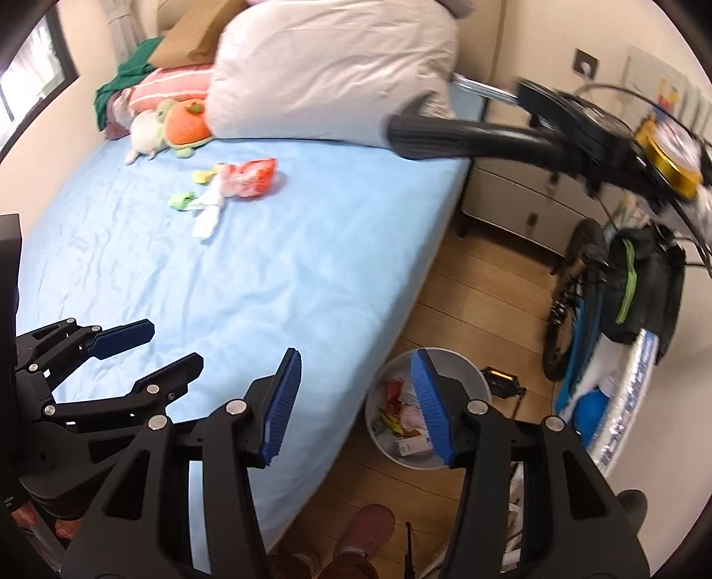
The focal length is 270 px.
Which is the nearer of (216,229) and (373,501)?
(216,229)

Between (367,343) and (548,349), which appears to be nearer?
(367,343)

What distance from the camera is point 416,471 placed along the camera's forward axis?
0.60m

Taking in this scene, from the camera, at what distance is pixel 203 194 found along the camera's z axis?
42.5 cm

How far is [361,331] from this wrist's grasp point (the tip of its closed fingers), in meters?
0.17

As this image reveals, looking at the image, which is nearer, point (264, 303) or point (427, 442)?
point (264, 303)

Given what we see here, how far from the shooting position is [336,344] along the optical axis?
0.948 ft

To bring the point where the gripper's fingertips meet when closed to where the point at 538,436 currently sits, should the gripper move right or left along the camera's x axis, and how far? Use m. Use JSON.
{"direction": "right", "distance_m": 0.055}

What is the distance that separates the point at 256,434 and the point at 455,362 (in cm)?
48.2

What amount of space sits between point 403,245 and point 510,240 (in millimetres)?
782

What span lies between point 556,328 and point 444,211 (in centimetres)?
58.9

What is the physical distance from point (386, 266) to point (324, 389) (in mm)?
162

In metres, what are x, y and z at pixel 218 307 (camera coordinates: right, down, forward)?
(-0.173, 0.026, 0.314)

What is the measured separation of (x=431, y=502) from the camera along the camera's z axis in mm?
551

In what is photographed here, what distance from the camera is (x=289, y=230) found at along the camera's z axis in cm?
36.1

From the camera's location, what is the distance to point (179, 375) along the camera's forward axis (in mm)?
126

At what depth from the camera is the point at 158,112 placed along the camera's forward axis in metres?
0.50

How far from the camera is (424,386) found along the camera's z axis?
9.9cm

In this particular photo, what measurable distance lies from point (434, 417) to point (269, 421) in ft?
0.18

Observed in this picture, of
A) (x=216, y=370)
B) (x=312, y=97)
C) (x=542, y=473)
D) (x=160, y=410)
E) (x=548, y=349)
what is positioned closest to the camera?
(x=542, y=473)

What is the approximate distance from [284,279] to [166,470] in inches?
11.22

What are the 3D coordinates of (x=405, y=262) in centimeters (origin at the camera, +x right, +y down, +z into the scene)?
(6.4, -3.1, 34.3)

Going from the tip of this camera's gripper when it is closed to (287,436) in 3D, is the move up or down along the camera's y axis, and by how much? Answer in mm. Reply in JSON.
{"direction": "down", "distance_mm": 117}

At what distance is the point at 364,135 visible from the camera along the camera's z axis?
41.7 centimetres

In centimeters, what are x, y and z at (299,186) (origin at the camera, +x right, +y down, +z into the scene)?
(-8.7, -15.6, 40.4)

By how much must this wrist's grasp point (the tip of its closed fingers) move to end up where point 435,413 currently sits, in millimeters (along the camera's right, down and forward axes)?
(26, 6, -48)

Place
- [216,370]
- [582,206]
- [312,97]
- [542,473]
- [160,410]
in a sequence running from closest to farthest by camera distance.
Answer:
[542,473]
[160,410]
[216,370]
[312,97]
[582,206]
